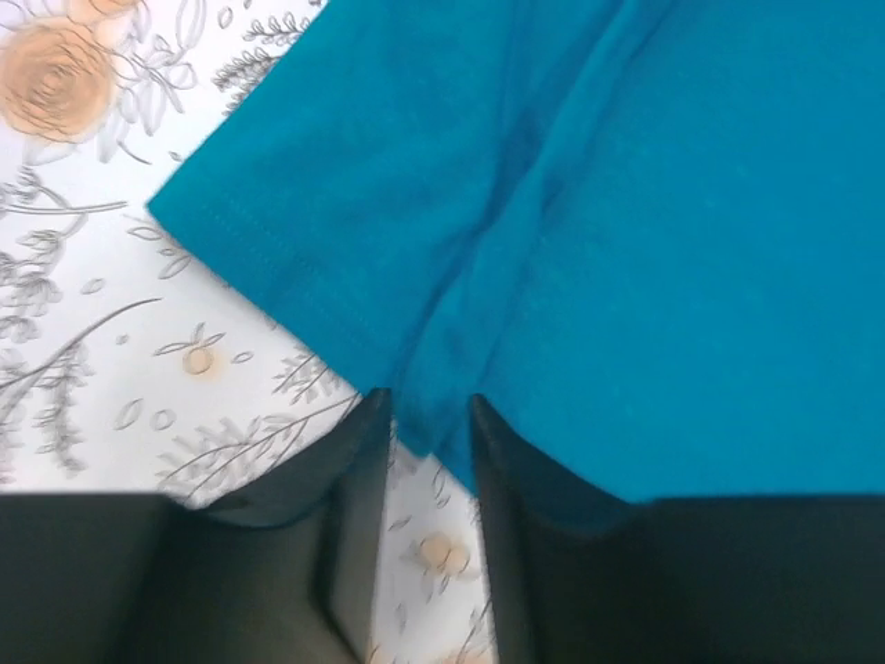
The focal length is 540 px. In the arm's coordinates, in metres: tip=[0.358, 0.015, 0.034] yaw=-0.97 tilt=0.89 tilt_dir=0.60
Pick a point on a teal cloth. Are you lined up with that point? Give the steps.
Teal cloth: at (598, 215)
Spot straight below the gripper: (427, 395)
Gap right in the image ≈ 0.054 m
Gap up in the image ≈ 0.058 m
Image right, in the arm's axes = (cos(yaw), sin(yaw)) = (cos(-0.97), sin(-0.97)) = (0.565, -0.825)
Image up, in the arm's axes = (-sin(yaw), cos(yaw)) = (0.825, 0.565)
Move = gap right * image right + gap up * image up = 0.054 * (0.565, -0.825) + 0.058 * (0.825, 0.565) = (0.078, -0.012) m
Target = tip + move = (0.358, 0.015) + (0.078, -0.012) = (0.436, 0.003) m
Distance to move = sqrt(0.078^2 + (-0.012)^2) = 0.079 m
Lined up (within 0.02 m)? 0.079 >= 0.02, so no
